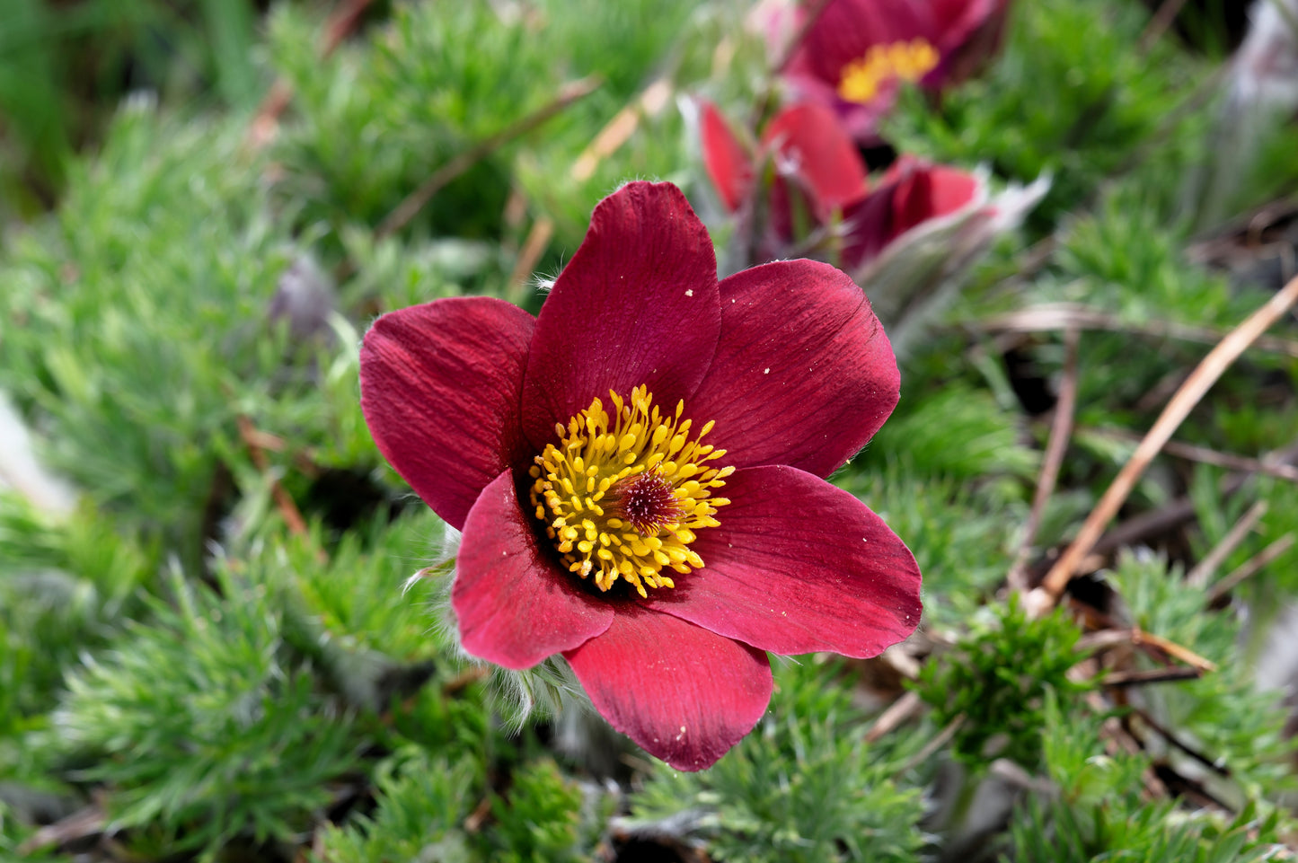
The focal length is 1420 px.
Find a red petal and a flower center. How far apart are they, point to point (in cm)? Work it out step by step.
Red petal: at (799, 568), depth ≈ 15.6 cm
Flower center: at (627, 490), depth ≈ 15.6 cm
Difference across the image ≈ 2.1 cm
Depth difference = 15.6 − 15.6 = 0.0 cm
Straight-line distance = √(difference across the image² + depth difference²) = √(2.1² + 0.0²) = 2.1 cm
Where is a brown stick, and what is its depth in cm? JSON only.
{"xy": [1049, 460], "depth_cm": 21.1}
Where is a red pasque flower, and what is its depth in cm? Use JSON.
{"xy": [652, 469], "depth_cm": 15.7}
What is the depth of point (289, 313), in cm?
21.4
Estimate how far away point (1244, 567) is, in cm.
20.1
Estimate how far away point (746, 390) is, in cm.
16.0
